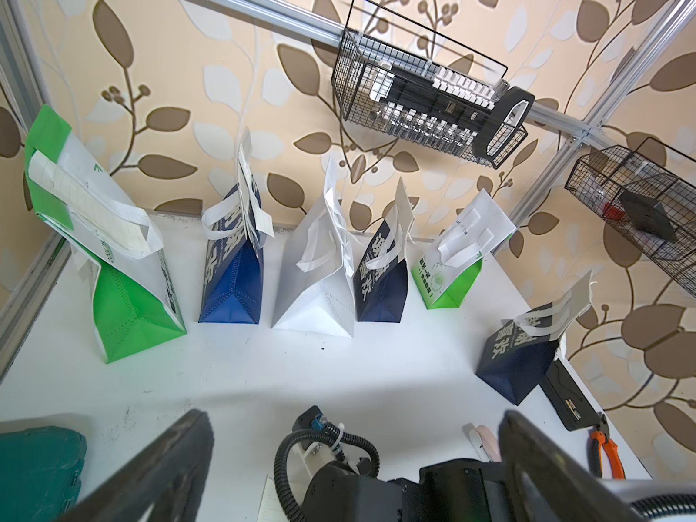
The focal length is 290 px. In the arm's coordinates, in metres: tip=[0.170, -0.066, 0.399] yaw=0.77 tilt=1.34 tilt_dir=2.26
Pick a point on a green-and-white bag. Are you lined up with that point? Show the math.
Green-and-white bag: at (78, 198)
Spot straight below the gripper: below the picture
Error right in the picture ≈ -0.281 m
Error up in the picture ≈ 0.264 m
Picture right, in the arm's axes = (cos(yaw), sin(yaw)) = (cos(0.77), sin(0.77)) = (0.718, 0.696)
Picture up, in the arm's axes = (-sin(yaw), cos(yaw)) = (-0.696, 0.718)
Move = error right × picture right + error up × picture up = -0.281 × (0.718, 0.696) + 0.264 × (-0.696, 0.718) = (-0.386, -0.006) m
Goal = tip + move = (0.170, -0.066) + (-0.386, -0.006) = (-0.216, -0.072) m
Length of the move = √((-0.386)² + (-0.006)²) = 0.386 m
Lined up (within 0.02 m)? 0.386 ≥ 0.02, so no
